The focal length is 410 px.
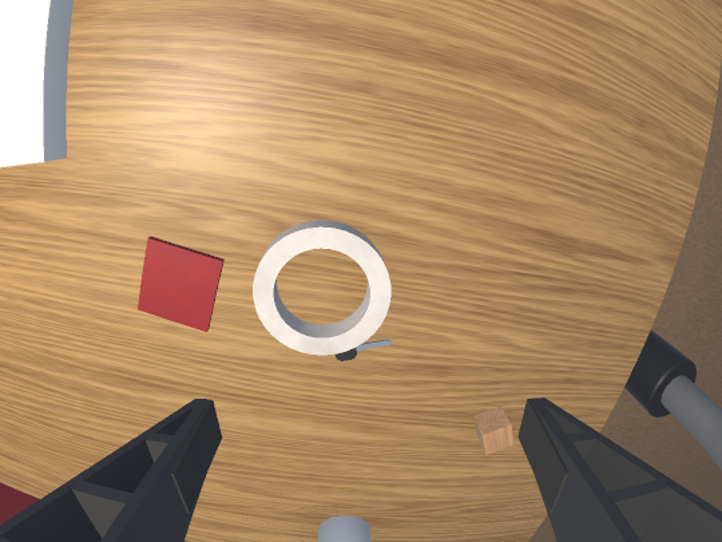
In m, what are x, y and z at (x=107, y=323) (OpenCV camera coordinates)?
(-0.241, 0.048, 0.338)

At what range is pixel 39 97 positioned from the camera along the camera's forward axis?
23.3cm

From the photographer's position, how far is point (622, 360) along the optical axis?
1.319ft

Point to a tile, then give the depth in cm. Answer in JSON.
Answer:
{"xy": [179, 284], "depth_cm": 32.5}

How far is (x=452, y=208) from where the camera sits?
0.328 meters

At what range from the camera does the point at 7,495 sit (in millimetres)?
465

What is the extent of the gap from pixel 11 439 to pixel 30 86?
1.493ft

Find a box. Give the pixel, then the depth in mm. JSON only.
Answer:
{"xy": [7, 75], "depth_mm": 221}

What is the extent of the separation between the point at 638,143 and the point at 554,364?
9.48 inches

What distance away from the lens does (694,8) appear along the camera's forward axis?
0.268 metres

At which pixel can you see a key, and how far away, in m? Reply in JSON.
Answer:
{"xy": [367, 345], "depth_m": 0.362}

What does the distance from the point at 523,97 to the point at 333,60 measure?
15.5 centimetres

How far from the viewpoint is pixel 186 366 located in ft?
1.177

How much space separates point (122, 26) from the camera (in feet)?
0.830

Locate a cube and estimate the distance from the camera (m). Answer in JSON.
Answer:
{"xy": [494, 430], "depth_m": 0.376}

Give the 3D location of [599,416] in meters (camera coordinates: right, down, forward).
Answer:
(0.296, 0.180, 0.429)

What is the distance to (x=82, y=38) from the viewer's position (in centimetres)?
25.1

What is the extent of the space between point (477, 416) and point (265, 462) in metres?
0.234
